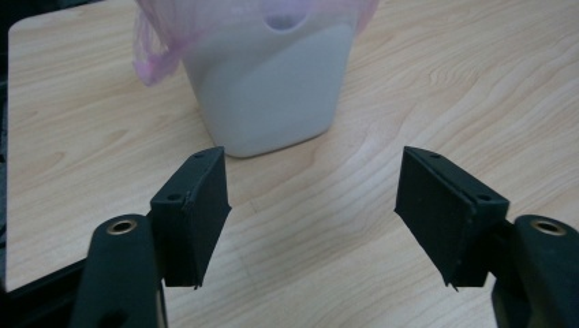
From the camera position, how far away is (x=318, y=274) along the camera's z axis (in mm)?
183

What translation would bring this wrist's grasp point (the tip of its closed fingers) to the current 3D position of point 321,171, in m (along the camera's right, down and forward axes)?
(0.015, 0.000, 0.114)

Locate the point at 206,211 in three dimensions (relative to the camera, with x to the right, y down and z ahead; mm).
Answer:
(-24, 14, 87)

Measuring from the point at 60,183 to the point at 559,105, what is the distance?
42.7 cm

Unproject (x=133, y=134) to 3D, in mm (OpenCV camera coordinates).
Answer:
(-130, -24, 247)

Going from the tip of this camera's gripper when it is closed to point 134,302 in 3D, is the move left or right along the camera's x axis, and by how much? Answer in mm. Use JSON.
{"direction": "left", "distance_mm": 37}

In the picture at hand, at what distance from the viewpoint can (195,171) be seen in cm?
8.9

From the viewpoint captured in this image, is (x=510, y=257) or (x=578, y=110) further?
(x=578, y=110)

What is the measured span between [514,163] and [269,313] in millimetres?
218

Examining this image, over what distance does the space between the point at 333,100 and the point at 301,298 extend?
0.456 ft

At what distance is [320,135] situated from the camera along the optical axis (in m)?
0.248

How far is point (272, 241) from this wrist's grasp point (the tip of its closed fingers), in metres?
0.096

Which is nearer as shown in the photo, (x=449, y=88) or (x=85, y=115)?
(x=85, y=115)

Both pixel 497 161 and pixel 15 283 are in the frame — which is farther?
pixel 497 161

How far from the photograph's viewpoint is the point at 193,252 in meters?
0.076

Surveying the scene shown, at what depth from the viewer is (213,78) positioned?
176 millimetres

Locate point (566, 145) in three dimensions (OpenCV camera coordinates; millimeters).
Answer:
(230, -15, 243)

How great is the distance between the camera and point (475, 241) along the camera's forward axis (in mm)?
73

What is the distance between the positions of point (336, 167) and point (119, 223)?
176 mm

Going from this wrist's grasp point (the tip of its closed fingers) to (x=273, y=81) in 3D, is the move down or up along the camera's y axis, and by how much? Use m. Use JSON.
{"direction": "up", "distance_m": 0.058}

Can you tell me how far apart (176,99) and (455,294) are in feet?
0.864

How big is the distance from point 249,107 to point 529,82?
0.925 feet

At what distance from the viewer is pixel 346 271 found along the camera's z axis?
0.184 meters

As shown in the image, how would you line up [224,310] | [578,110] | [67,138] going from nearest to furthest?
[224,310]
[67,138]
[578,110]

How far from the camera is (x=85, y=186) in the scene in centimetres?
21.7

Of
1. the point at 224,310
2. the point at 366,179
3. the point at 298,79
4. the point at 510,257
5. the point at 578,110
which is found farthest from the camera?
the point at 578,110

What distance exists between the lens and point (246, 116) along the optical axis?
0.201 metres
